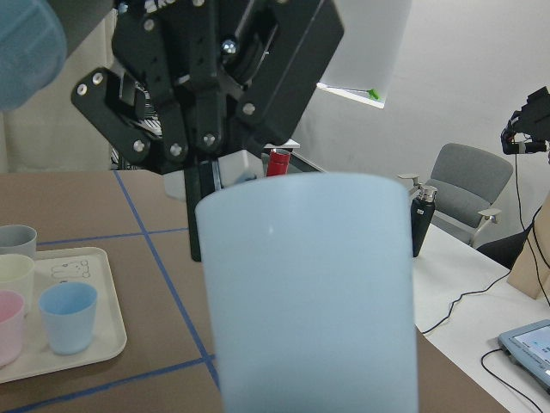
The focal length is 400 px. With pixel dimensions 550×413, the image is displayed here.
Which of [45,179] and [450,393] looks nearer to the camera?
[450,393]

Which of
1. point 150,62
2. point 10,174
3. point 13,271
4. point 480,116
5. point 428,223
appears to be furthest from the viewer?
point 480,116

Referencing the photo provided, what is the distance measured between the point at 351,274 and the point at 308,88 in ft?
0.262

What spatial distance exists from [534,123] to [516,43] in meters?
1.589

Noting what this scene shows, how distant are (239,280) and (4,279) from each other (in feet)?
2.106

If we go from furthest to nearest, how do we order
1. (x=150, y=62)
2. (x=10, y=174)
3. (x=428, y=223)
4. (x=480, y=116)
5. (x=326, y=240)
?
(x=480, y=116) > (x=428, y=223) > (x=10, y=174) > (x=150, y=62) > (x=326, y=240)

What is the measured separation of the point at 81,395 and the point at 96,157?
142.2 cm

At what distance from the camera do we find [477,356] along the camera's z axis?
34.89 inches

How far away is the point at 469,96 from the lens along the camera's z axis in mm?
2624

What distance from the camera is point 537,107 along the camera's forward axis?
3.681 ft

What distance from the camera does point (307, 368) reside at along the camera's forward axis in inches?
5.09

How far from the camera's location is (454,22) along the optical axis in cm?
268.8

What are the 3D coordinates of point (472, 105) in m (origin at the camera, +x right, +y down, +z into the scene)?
(1.292, -0.657, 2.616)

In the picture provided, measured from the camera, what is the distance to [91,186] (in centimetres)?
110.5

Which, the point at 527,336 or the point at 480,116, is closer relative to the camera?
the point at 527,336

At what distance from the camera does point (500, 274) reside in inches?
49.52

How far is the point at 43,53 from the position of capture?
237mm

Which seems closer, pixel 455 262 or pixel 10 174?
pixel 10 174

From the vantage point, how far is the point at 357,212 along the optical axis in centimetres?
13.2

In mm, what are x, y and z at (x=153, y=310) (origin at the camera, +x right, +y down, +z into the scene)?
(-214, 183, 693)

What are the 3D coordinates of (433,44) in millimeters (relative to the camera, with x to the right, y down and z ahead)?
(1125, -1148, 2835)

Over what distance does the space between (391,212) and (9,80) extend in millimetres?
235

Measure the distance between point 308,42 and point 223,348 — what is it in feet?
0.394
